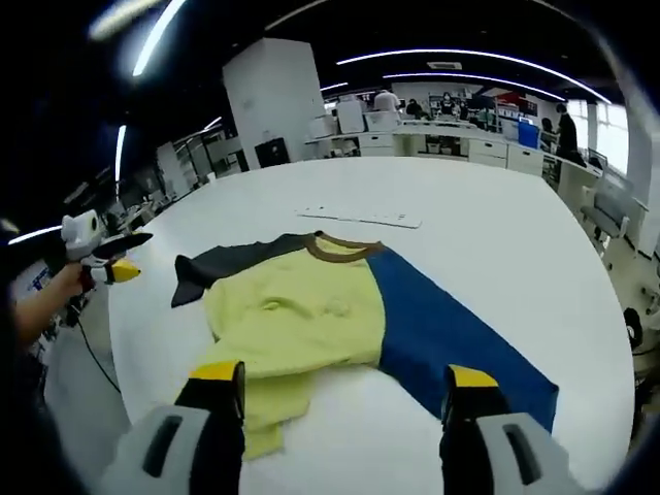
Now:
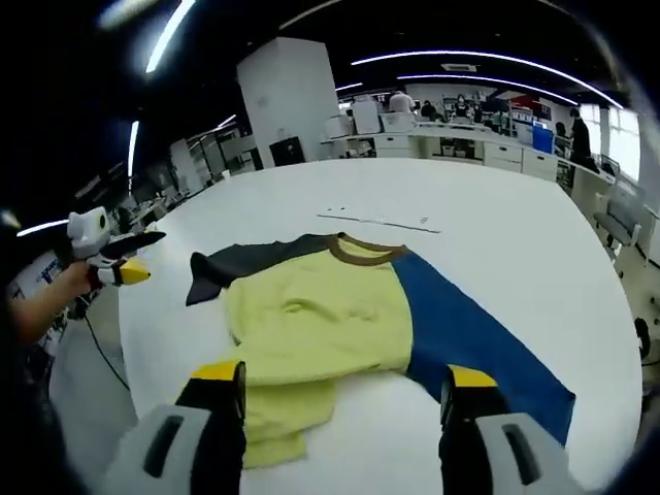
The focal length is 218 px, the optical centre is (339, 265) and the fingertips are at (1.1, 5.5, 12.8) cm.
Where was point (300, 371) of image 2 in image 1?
[276, 366]
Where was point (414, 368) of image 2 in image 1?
[386, 362]
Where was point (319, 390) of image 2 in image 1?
[293, 383]
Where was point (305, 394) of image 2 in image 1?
[281, 387]
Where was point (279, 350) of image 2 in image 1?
[255, 346]
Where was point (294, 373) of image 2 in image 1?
[271, 368]
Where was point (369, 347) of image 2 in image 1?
[342, 341]
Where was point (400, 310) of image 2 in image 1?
[374, 306]
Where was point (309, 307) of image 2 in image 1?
[286, 305]
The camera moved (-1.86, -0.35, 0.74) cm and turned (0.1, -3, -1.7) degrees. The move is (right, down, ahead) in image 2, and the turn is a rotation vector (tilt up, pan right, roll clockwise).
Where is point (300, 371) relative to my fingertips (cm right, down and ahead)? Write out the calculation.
Same point in image 1: (276, 366)
Lens distortion: too large to triangulate
Estimated depth ≈ 17.5 cm
Right of the camera ≈ -3.5 cm
Down from the camera ≈ 9.4 cm
From the fingertips = (right, down, depth) - fingertips = (-3.5, 9.4, 17.5) - (1.1, 5.5, 12.8) = (-4.6, 3.9, 4.7) cm
Would closing now pinch that exact spot? no
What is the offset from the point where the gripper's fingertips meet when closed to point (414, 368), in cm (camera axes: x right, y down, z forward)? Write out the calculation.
Same point in image 1: (386, 362)
Lens distortion: too large to triangulate
Estimated depth ≈ 18.4 cm
Right of the camera ≈ 7.1 cm
Down from the camera ≈ 9.9 cm
From the fingertips = (right, down, depth) - fingertips = (7.1, 9.9, 18.4) - (1.1, 5.5, 12.8) = (6.0, 4.4, 5.6) cm
Would closing now pinch that exact spot? no
